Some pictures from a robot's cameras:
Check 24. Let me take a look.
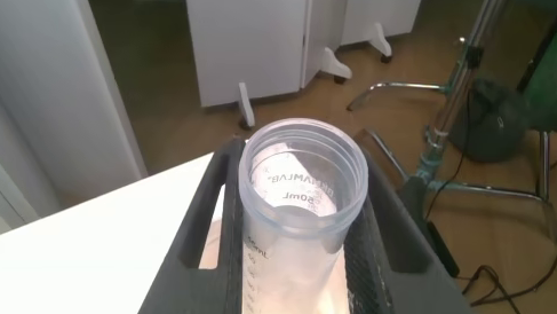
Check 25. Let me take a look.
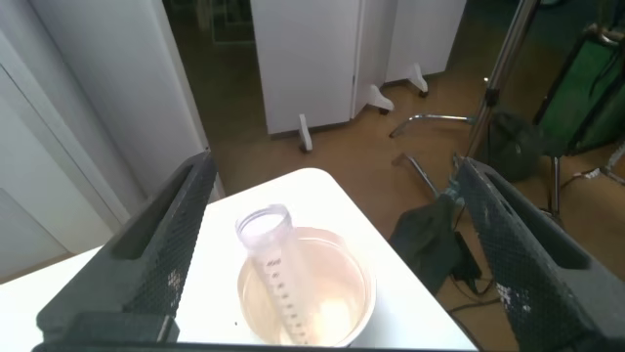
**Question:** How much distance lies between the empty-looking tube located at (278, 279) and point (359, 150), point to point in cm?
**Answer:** 129.4 cm

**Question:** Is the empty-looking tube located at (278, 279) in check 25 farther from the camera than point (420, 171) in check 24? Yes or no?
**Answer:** No

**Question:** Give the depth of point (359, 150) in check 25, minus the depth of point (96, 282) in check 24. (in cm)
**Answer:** 120.8 cm

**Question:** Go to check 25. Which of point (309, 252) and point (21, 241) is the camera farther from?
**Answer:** Point (21, 241)

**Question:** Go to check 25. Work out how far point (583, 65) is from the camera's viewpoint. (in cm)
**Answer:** 121.4 cm

